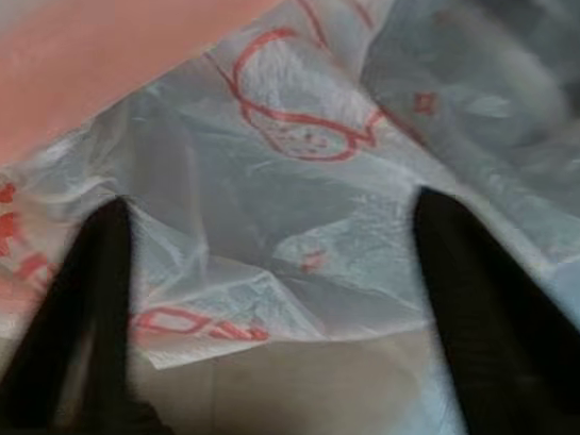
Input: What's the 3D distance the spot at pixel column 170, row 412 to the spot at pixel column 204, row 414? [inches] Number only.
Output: 1.4
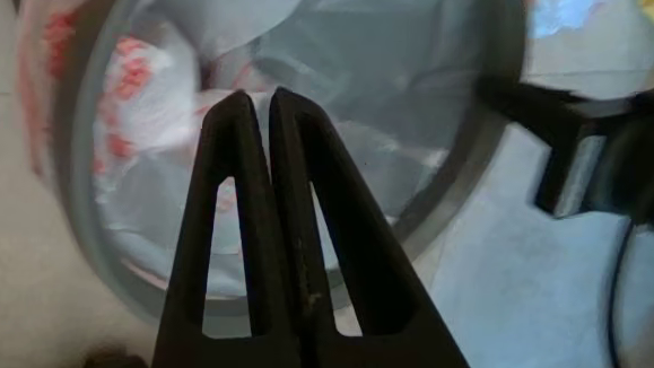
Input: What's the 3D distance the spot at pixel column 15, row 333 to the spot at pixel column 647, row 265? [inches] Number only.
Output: 34.5
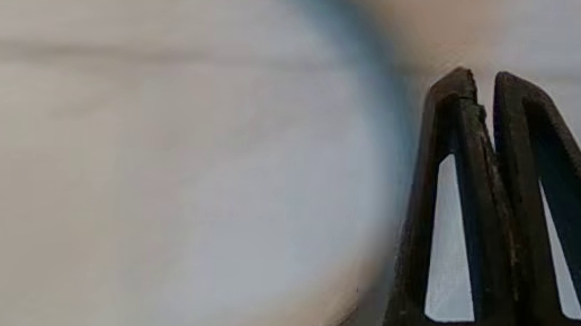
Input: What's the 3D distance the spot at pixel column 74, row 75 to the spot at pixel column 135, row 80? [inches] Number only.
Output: 0.7
